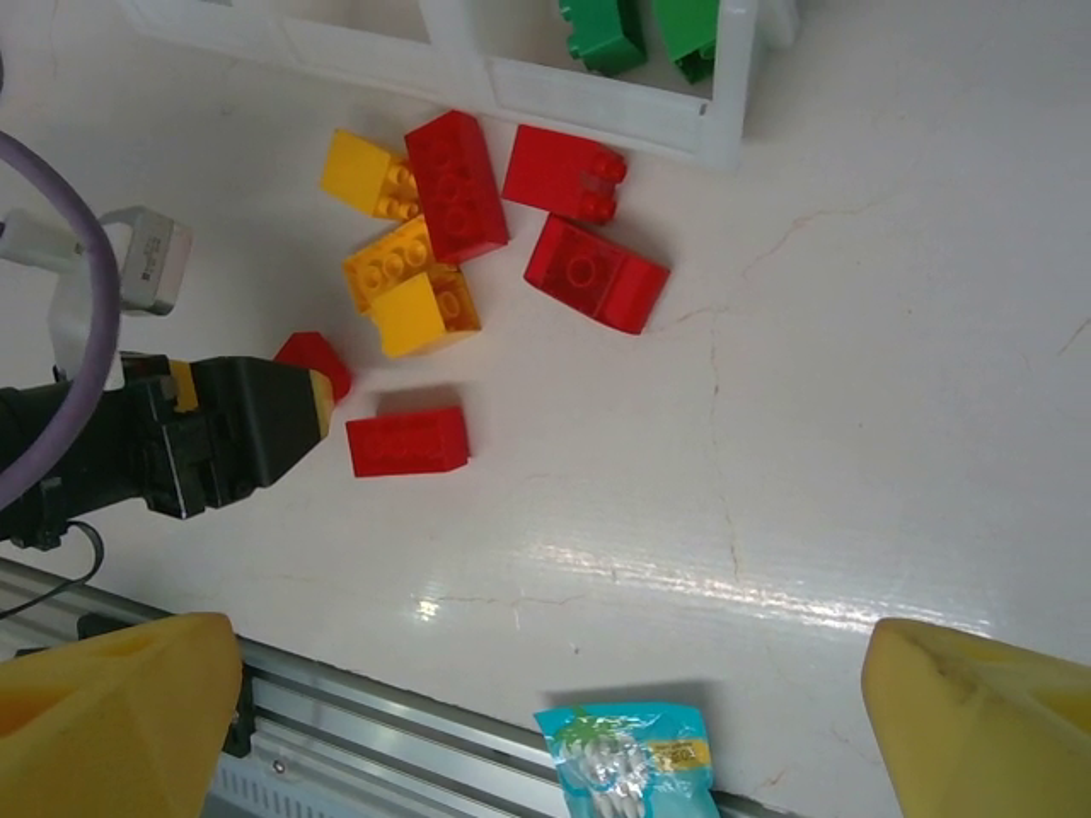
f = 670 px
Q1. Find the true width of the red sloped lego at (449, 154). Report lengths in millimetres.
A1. I'd say 36 millimetres.

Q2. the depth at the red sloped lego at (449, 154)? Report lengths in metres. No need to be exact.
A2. About 0.31 metres from the camera.

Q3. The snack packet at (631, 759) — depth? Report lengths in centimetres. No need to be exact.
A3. Its depth is about 32 centimetres.

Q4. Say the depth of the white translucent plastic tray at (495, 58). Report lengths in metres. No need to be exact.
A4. Roughly 0.27 metres from the viewpoint.

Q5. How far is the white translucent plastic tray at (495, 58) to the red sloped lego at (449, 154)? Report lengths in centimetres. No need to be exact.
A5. About 6 centimetres.

